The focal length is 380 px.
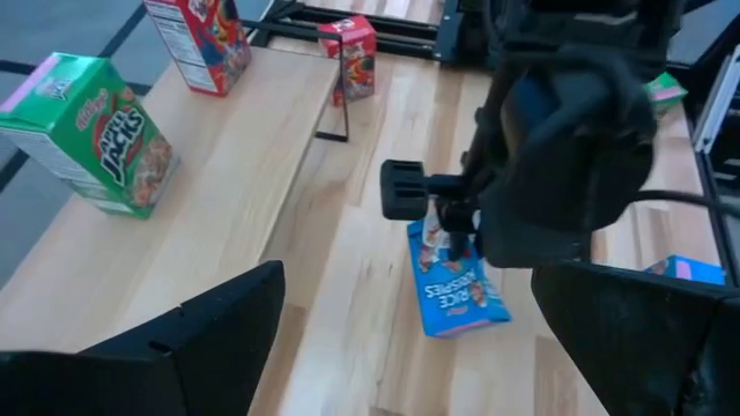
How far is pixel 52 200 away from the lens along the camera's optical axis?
4.655ft

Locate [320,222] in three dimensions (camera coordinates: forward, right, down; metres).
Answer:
(0.507, -0.072, 0.014)

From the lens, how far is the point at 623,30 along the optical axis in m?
0.183

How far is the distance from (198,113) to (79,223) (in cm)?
15.4

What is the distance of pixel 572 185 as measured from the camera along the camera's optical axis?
179 mm

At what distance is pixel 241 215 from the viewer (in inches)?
13.39

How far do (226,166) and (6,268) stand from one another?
1.467 m

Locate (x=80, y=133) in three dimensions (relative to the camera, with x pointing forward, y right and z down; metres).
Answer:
(0.249, -0.198, -0.053)

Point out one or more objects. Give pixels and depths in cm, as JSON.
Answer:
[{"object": "shelf", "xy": [250, 150], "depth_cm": 37.6}]

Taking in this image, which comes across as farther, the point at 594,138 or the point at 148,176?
the point at 148,176

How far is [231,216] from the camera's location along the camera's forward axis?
33.9 centimetres

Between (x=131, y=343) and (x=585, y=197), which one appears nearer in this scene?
(x=131, y=343)

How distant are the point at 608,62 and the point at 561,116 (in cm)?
3.2

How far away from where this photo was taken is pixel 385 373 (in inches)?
16.32

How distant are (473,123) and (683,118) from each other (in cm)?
36.1

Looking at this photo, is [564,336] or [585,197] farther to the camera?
[585,197]

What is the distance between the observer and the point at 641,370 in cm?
7.0

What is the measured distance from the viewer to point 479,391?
0.407m
